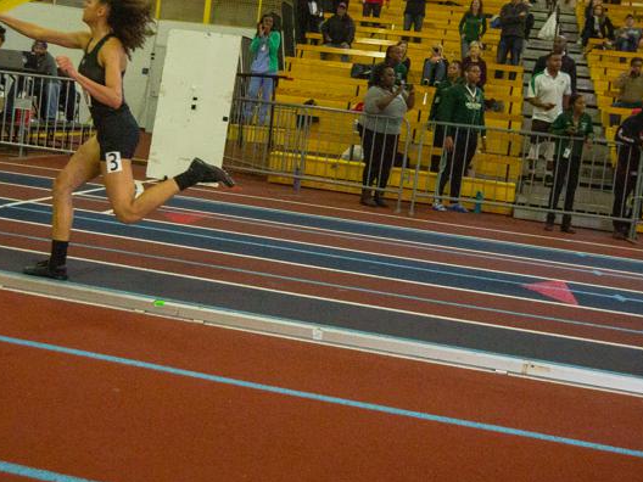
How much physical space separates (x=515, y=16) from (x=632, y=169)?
6.49 m

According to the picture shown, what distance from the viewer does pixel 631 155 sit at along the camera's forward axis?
1205 cm

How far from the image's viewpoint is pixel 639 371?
5.64 metres

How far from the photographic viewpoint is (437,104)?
12.6 m

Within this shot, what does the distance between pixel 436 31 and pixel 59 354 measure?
1793 cm

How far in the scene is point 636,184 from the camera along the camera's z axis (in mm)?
12353

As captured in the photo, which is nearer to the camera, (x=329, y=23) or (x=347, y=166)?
(x=347, y=166)

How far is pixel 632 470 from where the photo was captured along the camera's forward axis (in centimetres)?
392

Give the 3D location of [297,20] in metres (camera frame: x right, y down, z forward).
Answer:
(-0.59, -5.44, 20.01)

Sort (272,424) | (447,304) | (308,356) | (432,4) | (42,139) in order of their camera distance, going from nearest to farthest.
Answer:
1. (272,424)
2. (308,356)
3. (447,304)
4. (42,139)
5. (432,4)

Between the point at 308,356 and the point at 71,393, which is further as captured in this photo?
the point at 308,356

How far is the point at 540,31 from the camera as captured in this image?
832 inches

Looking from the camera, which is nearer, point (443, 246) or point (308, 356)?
point (308, 356)

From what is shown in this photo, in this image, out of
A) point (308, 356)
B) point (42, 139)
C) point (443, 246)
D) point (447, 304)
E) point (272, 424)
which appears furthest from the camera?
point (42, 139)

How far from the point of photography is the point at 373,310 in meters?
6.32

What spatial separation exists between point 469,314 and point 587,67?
575 inches

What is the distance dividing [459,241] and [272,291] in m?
4.41

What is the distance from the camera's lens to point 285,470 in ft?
11.2

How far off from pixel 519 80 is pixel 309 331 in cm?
1316

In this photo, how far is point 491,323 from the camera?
6470 mm

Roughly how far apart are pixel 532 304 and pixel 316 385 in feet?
11.3

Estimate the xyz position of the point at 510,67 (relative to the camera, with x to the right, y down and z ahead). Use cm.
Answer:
(393, -362, 1718)

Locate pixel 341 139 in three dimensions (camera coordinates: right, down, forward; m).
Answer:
(0.33, -1.69, 13.59)
